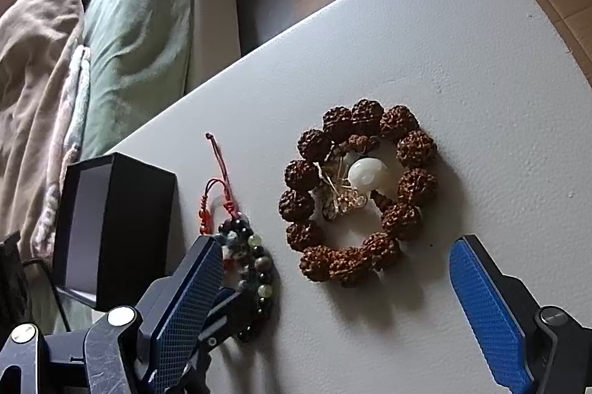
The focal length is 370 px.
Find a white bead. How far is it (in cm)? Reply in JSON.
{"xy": [366, 176], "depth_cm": 17.4}
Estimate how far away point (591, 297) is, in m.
0.12
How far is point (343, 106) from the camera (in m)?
0.22
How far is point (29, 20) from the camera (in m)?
0.49
